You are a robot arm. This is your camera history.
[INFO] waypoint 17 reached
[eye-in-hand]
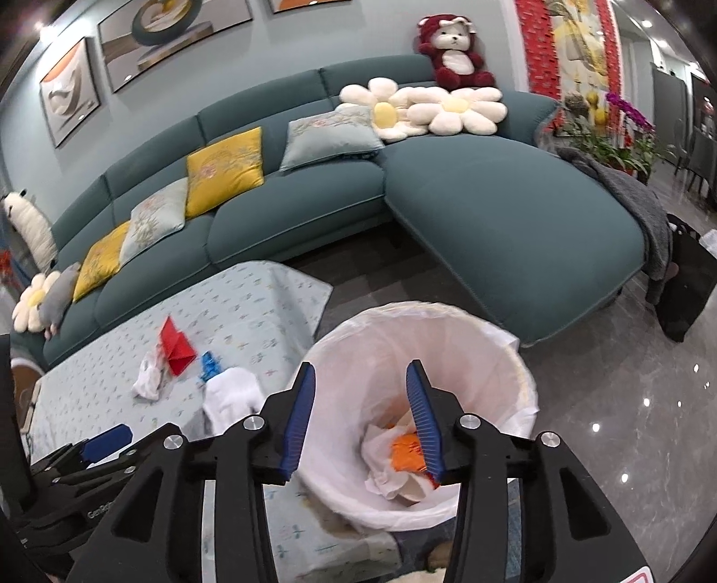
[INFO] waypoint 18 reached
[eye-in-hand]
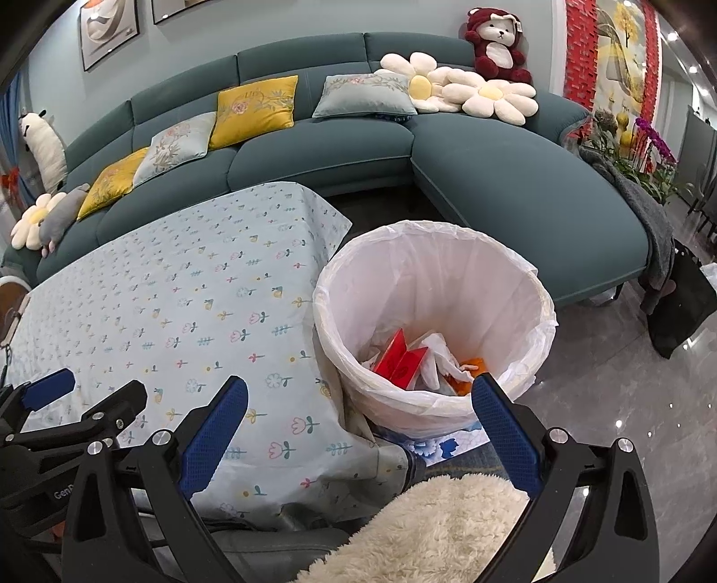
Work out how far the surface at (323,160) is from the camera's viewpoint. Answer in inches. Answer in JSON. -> {"value_in": 34.8}
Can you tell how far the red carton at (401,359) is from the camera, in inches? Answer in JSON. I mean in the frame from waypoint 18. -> {"value_in": 15.4}
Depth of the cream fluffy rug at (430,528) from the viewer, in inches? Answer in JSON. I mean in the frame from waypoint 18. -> {"value_in": 4.3}
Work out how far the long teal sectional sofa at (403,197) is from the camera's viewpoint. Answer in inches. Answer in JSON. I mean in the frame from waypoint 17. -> {"value_in": 31.9}
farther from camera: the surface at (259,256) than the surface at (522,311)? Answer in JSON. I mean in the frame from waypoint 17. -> {"value": true}
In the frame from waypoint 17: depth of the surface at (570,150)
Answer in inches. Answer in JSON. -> {"value_in": 25.6}
